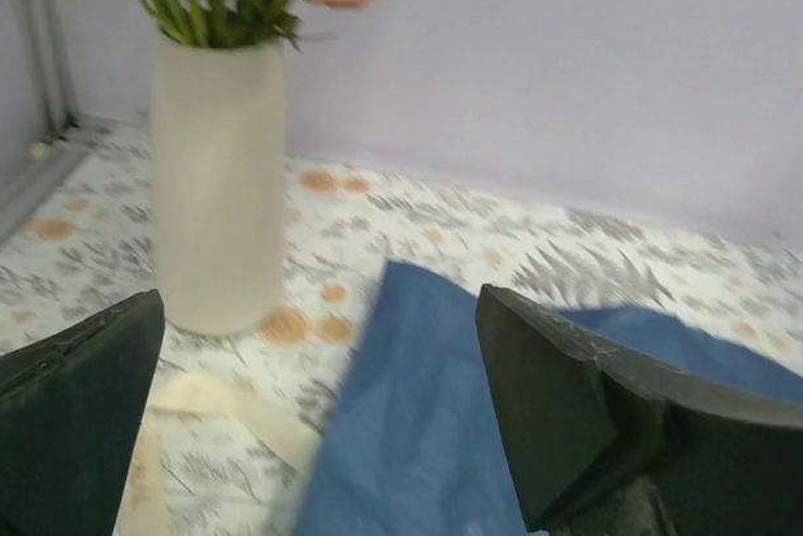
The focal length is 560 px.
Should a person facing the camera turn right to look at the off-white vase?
Yes

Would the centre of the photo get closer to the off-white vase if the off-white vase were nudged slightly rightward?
Yes

